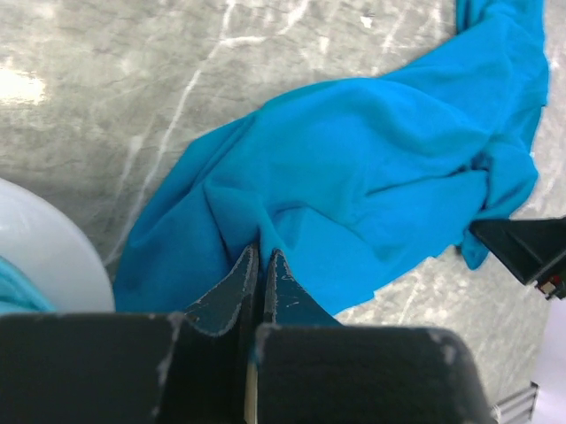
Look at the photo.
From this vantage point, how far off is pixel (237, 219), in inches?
The camera is 7.0 inches from pixel (237, 219).
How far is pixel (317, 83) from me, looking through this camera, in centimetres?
It's about 22.7 centimetres away.
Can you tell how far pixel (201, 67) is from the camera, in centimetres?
The camera is 19.1 centimetres from pixel (201, 67).
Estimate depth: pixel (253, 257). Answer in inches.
Approximately 5.1 inches.
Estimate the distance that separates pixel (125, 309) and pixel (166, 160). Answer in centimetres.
I'd say 8.2 centimetres.
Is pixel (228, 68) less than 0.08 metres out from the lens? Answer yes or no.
No.
